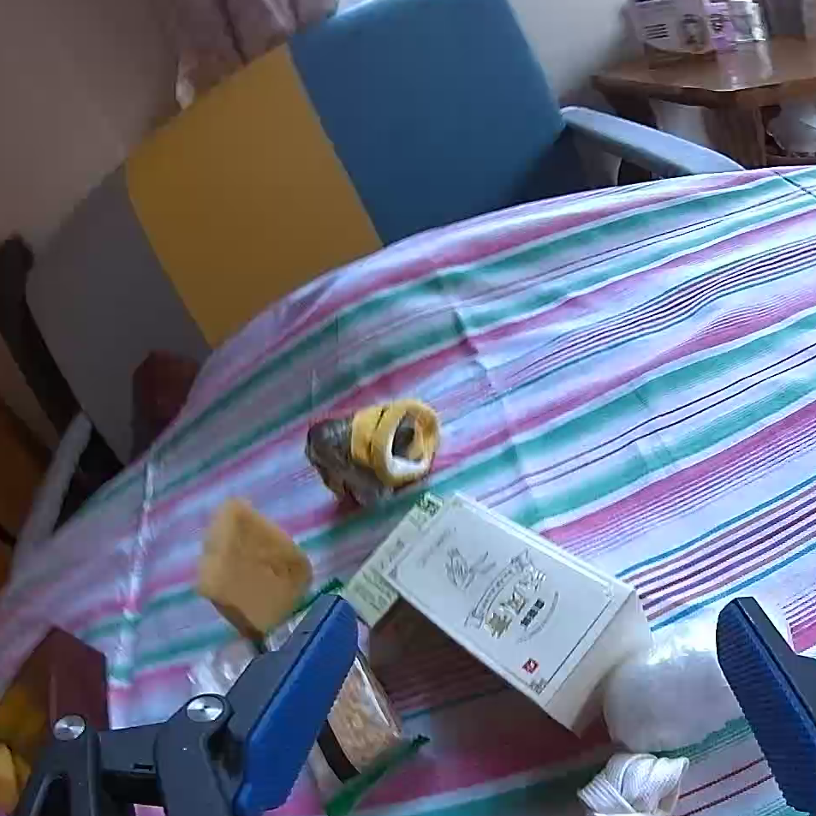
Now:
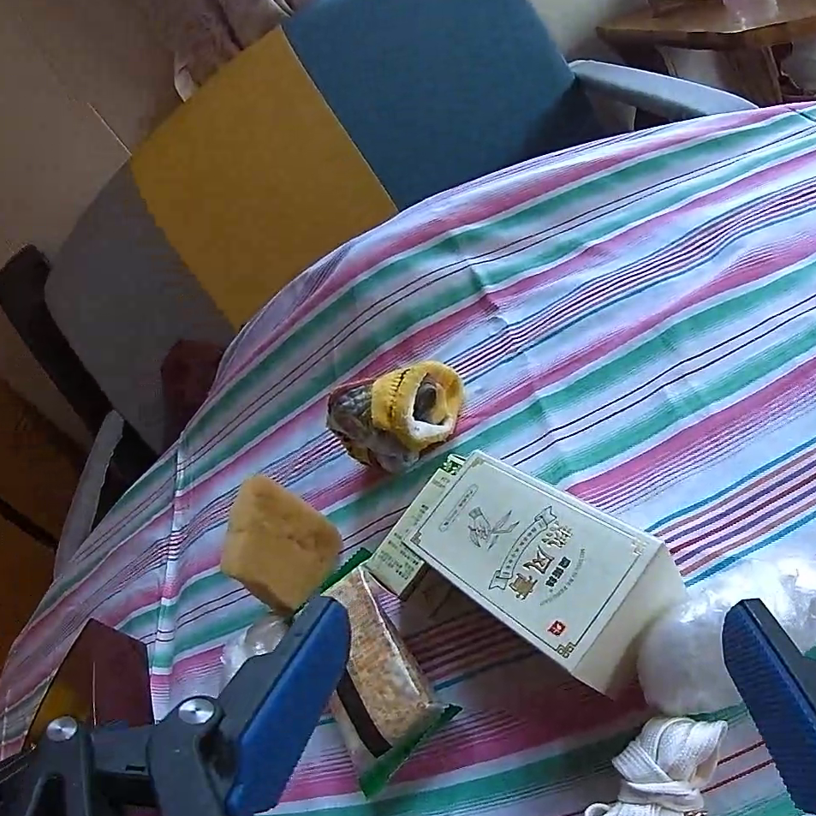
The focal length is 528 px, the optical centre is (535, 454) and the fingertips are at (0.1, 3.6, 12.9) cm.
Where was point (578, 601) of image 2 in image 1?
[551, 641]
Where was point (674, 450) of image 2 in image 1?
[643, 502]
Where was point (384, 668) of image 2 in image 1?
[354, 697]
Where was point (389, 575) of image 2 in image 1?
[362, 607]
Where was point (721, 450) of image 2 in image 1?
[688, 504]
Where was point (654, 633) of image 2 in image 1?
[620, 674]
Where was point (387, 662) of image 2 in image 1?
[356, 691]
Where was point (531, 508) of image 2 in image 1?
[507, 550]
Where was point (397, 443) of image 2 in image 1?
[374, 478]
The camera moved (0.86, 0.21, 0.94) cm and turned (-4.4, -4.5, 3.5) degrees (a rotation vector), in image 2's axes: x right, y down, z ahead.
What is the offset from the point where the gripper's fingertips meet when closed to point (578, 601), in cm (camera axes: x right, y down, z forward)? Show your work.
Same point in image 1: (551, 641)
Lens distortion: small
Without the rotation = (551, 641) rotated by (4.4, 4.5, -3.5) degrees = (602, 595)
Shift in x = 602 − 578 = 24 px
Pixels from centre = 602 − 535 = 67 px
Depth = (focal length × move right − pixels from centre × move ahead) ÷ shift = (528 × 0.86 − 67 × 0.94) ÷ 24 = (454.08 − 62.98) ÷ 24 = 391.1 ÷ 24 = 16.3 cm
Right of the camera ≈ 1.4 cm
Down from the camera ≈ 4.7 cm
From the fingertips = (right, down, depth) − fingertips = (1.4, 4.7, 16.3) − (0.1, 3.6, 12.9) = (1.3, 1.1, 3.4) cm
Between the fingers? no
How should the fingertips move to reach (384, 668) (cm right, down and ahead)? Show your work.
Same point in image 1: (354, 697)
Lens distortion: too large to triangulate
Estimated depth ≈ 20.7 cm
Right of the camera ≈ -6.5 cm
Down from the camera ≈ 9.2 cm
From the fingertips = (right, down, depth) − fingertips = (-6.5, 9.2, 20.7) − (0.1, 3.6, 12.9) = (-6.6, 5.6, 7.8) cm
Between the fingers? no
